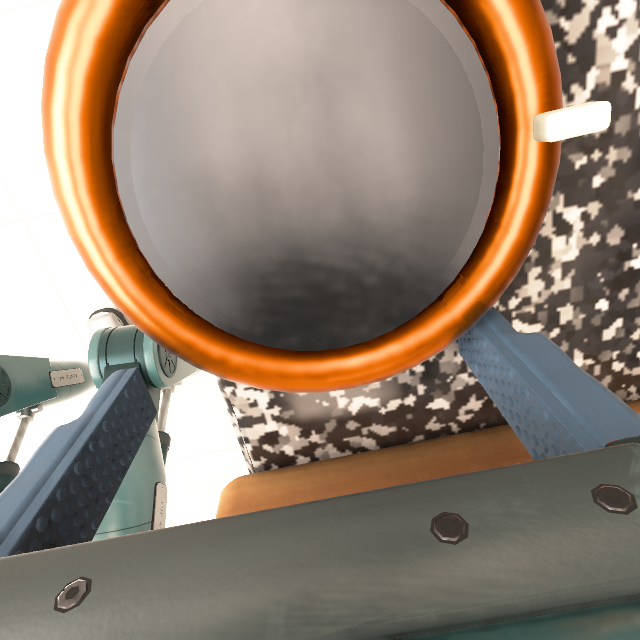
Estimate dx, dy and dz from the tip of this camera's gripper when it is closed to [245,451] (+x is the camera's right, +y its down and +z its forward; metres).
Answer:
(-0.023, 0.038, 0.019)

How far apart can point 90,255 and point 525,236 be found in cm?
11.1

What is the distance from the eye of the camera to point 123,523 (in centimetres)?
48.8

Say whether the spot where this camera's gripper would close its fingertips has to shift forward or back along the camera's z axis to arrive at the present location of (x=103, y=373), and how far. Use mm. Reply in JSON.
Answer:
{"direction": "forward", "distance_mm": 456}

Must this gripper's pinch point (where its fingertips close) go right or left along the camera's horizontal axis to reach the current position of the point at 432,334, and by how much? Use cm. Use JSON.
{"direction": "right", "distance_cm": 3.9}

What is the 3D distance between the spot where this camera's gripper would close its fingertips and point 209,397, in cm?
113.5

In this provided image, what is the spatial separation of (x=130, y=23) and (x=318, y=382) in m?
0.10

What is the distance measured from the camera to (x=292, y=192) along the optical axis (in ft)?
0.32

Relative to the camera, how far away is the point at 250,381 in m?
0.13

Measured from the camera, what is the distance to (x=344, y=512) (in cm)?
6.0

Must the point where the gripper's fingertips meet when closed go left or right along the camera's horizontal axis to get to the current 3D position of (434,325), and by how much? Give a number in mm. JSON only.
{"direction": "right", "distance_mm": 39}

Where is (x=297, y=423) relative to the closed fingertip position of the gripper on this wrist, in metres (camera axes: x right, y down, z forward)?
(-0.001, 0.025, 0.012)

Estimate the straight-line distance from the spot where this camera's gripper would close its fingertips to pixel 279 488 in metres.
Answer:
0.05

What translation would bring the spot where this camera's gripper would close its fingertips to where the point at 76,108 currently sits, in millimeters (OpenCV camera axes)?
(-47, -61, -57)

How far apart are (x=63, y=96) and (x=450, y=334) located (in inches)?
4.35

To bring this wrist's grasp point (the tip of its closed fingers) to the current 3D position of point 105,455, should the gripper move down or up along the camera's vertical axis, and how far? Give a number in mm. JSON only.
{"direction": "down", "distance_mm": 24}

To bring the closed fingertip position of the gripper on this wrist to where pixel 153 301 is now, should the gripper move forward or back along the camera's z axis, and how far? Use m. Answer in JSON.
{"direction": "back", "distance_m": 0.037}

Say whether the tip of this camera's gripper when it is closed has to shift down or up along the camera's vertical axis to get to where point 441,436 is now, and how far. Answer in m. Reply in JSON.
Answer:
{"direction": "down", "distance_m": 0.032}

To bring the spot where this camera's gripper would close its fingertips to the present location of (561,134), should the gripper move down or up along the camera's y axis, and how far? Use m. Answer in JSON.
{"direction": "up", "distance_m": 0.054}

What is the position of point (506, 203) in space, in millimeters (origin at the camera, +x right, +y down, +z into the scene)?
(48, -30, 110)
